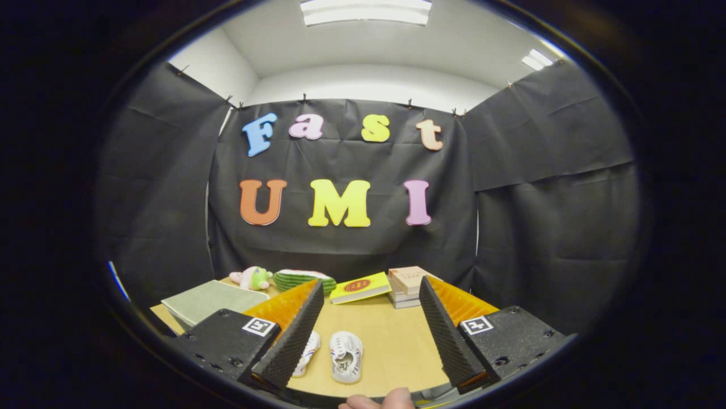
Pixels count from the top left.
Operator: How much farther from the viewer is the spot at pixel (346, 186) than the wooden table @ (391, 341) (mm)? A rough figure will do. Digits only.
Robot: 682
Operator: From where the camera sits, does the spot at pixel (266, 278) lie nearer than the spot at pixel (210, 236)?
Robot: yes
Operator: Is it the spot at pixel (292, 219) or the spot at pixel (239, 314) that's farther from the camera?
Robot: spot at pixel (292, 219)
